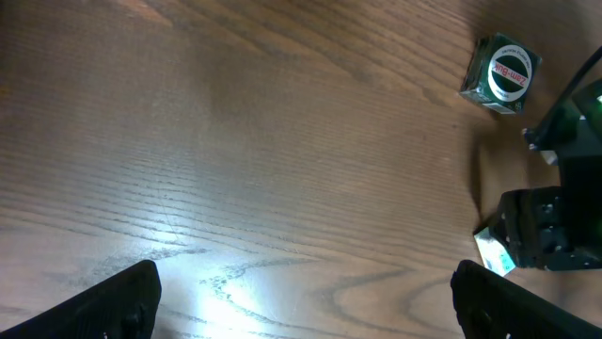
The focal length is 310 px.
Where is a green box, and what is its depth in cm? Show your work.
Position in the image: (504, 64)
Opposite edges: (471, 62), (529, 84)
Apparent size = sqrt((529 - 471)^2 + (84 - 62)^2) = 62 px
True size ≈ 6.6 cm
Depth = focal length * true size / apparent size = 310 * 6.6 / 62 = 33.0 cm
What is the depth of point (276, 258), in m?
0.296
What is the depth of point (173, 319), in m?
0.277
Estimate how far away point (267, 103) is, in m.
0.274
